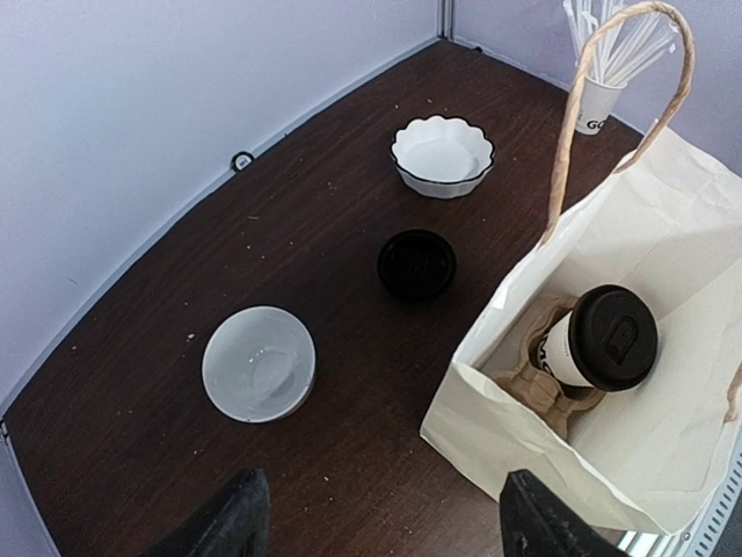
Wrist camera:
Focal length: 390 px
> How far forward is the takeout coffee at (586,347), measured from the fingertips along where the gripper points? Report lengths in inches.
6.5 inches
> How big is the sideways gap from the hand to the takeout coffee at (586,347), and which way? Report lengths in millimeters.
Right 154 millimeters
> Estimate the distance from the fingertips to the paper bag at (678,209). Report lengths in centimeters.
26.6 centimeters
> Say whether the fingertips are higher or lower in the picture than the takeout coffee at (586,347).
Lower
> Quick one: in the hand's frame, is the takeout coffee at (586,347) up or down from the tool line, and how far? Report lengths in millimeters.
Down 64 millimeters
